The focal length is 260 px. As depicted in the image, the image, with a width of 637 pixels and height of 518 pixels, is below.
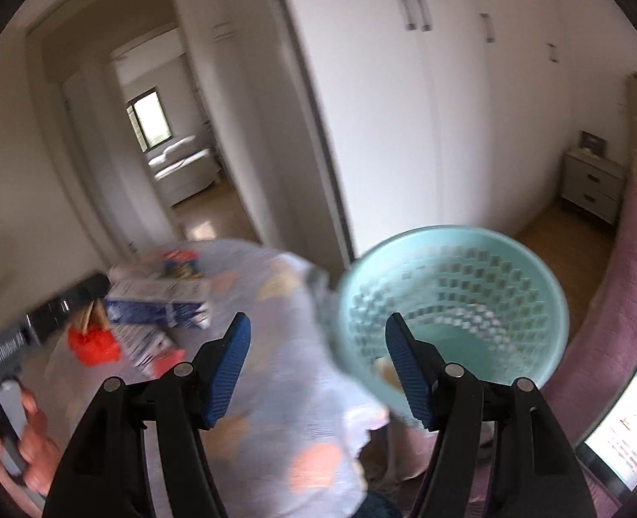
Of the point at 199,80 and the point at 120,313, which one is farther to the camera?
the point at 199,80

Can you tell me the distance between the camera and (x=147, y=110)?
349.4 cm

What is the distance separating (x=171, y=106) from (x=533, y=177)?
5231mm

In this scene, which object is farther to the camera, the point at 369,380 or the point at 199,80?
the point at 199,80

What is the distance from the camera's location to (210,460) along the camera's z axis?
16.3cm

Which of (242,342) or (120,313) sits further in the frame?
(120,313)

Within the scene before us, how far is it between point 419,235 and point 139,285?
0.377 m

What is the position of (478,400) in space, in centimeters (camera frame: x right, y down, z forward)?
(4.5, 4.0, 5.5)

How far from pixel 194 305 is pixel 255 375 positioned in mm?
103

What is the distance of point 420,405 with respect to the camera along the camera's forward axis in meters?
0.069

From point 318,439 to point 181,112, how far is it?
5.232 metres

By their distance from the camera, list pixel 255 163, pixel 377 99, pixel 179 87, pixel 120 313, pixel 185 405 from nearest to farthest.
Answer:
pixel 185 405 < pixel 120 313 < pixel 377 99 < pixel 255 163 < pixel 179 87

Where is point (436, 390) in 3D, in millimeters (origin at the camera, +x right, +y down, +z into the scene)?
(36, 40, 67)

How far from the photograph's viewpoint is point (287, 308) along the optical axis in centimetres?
28.3

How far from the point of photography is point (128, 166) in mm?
1720

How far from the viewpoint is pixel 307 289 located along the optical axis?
349 millimetres

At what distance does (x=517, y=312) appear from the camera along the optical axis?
0.893 ft

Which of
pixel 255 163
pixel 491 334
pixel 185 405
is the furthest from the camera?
pixel 255 163

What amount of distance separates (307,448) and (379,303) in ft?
0.788

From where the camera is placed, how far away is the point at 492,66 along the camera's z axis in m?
0.588

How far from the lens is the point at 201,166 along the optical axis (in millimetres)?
3355

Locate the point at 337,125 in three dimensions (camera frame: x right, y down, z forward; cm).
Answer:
(4.2, -28.9, 51.1)

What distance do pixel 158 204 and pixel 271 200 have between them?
153.7 centimetres
